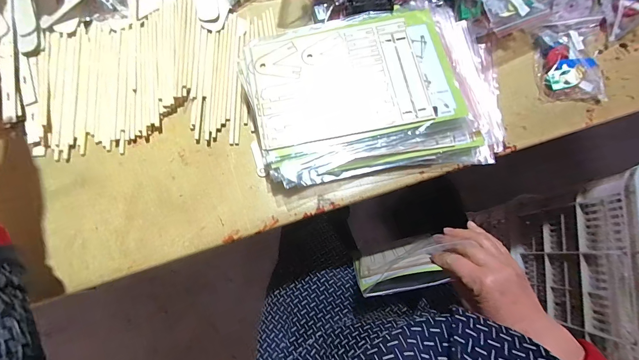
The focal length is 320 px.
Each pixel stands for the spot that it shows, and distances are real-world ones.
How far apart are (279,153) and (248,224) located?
94 millimetres

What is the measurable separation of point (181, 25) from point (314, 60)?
0.195m

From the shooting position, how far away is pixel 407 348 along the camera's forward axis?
9.37 inches

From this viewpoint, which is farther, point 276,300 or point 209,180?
point 276,300

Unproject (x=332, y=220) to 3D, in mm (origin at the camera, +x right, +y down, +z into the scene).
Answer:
(22, 71, 553)

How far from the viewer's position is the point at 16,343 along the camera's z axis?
24.7 centimetres

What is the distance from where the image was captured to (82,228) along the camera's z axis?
364mm

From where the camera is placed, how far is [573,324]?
56.3 cm

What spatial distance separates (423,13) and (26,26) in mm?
499

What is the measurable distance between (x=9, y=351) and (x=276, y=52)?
35.3cm

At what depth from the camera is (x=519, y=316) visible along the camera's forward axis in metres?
0.328

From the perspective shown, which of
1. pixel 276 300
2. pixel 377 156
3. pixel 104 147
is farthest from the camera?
pixel 276 300

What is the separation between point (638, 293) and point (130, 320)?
117.5 cm

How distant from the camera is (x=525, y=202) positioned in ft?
2.559

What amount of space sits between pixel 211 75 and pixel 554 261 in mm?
705

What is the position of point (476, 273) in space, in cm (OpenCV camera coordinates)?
(16.7, 9.9, 33.6)

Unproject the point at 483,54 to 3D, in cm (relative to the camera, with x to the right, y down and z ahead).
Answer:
(20.5, -15.6, 39.5)

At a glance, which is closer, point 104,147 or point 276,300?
point 104,147

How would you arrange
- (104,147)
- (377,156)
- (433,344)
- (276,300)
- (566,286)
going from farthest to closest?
(566,286) > (276,300) > (104,147) > (377,156) > (433,344)

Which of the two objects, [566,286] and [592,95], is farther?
[566,286]

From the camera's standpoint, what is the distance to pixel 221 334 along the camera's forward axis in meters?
1.004

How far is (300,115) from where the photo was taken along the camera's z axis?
0.339 metres

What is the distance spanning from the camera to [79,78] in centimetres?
39.9
